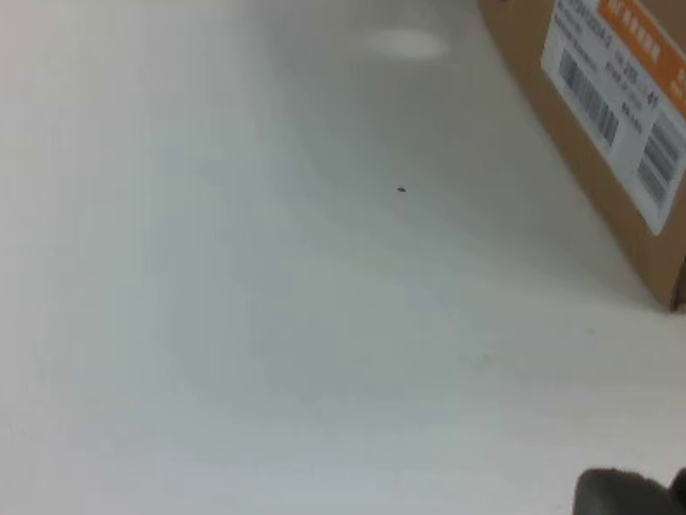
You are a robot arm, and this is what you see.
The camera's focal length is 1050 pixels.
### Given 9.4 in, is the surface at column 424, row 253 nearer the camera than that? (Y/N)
N

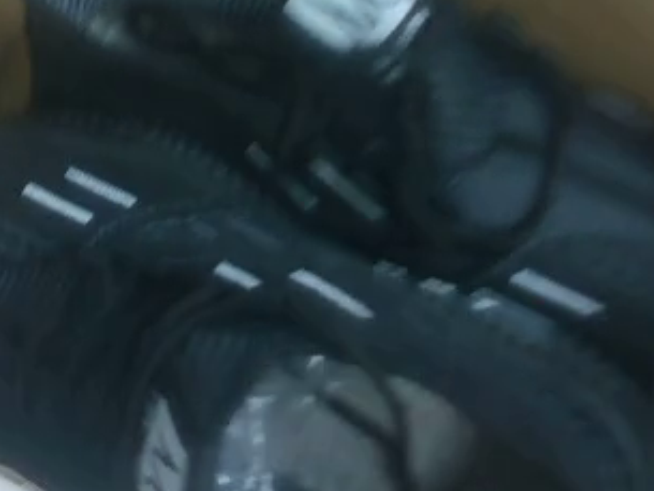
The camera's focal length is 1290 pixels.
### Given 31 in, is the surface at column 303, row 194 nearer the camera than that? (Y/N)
Y

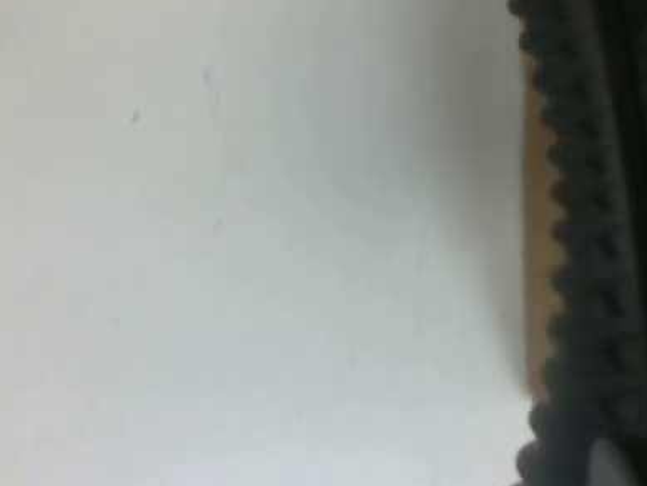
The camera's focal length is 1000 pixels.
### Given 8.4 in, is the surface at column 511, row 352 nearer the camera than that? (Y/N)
N

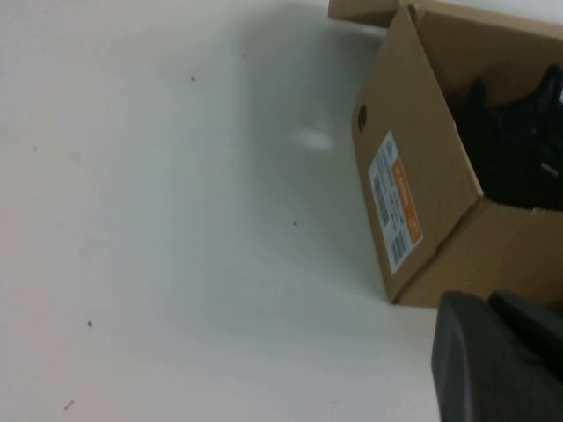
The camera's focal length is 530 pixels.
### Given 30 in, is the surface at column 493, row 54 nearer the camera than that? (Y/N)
Y

